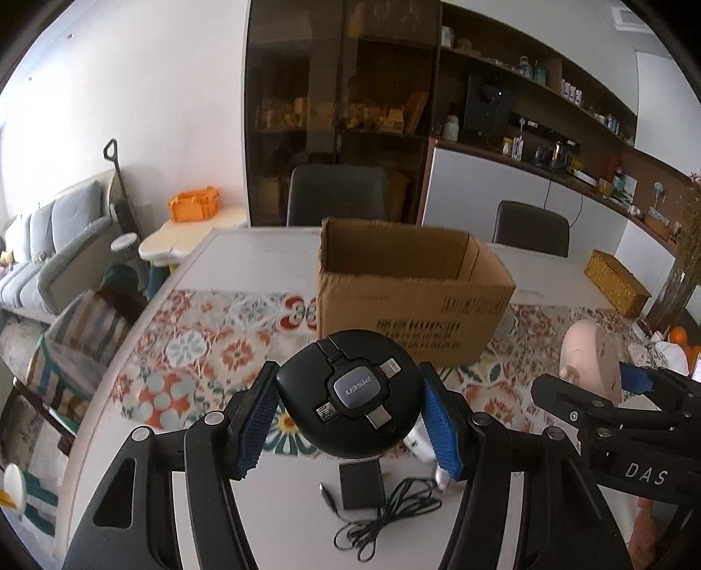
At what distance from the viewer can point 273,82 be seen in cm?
89.1

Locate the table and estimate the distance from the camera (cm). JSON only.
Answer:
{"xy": [263, 263], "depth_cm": 56.2}

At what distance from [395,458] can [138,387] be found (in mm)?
362

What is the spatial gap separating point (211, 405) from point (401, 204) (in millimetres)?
1262

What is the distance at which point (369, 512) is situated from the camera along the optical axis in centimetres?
20.9

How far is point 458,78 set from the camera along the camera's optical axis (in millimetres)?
1015

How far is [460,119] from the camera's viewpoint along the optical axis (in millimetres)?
1159

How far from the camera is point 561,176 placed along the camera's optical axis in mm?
1002

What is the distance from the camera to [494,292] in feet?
0.897

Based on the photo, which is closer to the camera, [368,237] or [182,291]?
[368,237]

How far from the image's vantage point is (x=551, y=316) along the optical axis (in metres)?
0.472

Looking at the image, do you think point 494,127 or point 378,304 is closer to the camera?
point 378,304

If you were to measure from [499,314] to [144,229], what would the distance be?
2.225 meters

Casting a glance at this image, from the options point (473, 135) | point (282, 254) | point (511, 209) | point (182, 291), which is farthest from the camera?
point (473, 135)

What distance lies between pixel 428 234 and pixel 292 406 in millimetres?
349

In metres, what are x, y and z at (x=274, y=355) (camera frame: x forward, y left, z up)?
(0.369, 0.105, -0.082)

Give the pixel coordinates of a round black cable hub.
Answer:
(351, 395)

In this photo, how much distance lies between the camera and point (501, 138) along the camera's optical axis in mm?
1158

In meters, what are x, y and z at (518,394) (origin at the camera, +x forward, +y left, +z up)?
(0.324, -0.255, -0.144)
